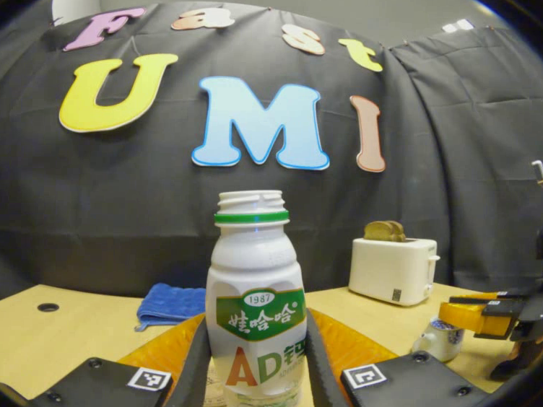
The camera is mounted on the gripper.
The photo places the point at (135, 334) at a depth of 31 centimetres.
Measured in 3D, the distance from the point at (229, 111) to the point at (287, 180) is 27 centimetres.
The camera is separated from the point at (229, 111) by 58 centimetres.
The Euclidean distance from the point at (292, 352) to the point at (165, 298) measures 44 centimetres.
The distance between the lens and the point at (292, 352) is 11 centimetres.
